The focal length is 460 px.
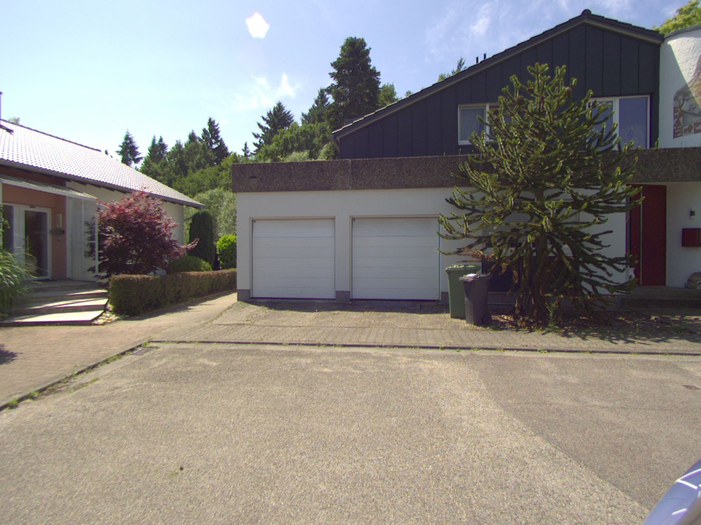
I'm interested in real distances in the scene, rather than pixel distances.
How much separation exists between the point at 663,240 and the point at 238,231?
430 inches

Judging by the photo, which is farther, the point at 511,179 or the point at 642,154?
the point at 642,154

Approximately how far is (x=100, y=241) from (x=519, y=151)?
11394 mm

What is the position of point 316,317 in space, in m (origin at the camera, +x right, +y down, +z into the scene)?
(-0.73, 1.12, 9.63)

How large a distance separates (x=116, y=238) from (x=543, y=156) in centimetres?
1057

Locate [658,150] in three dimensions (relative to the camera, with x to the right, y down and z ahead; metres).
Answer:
(6.98, -2.44, 10.85)

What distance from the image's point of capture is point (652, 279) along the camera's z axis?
39.6ft

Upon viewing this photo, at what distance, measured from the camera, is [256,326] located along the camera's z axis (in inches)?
347

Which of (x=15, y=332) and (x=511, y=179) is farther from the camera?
(x=511, y=179)

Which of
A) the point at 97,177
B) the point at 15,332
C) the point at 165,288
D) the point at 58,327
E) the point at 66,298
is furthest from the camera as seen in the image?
the point at 97,177

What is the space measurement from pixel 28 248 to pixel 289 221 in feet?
24.3

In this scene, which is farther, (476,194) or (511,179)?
(476,194)

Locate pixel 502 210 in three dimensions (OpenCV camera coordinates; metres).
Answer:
(3.08, -1.01, 9.58)

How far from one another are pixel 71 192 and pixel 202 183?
67239 millimetres

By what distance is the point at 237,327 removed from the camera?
343 inches

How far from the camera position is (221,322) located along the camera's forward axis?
9.39 m

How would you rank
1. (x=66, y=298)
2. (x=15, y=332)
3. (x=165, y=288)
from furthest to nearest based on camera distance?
(x=165, y=288) > (x=66, y=298) > (x=15, y=332)

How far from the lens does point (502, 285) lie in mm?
11455

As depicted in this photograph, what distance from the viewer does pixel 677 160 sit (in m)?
10.8

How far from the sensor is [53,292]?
36.0 feet

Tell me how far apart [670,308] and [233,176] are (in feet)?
35.0

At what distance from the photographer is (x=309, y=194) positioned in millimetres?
11985

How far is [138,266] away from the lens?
13.0m
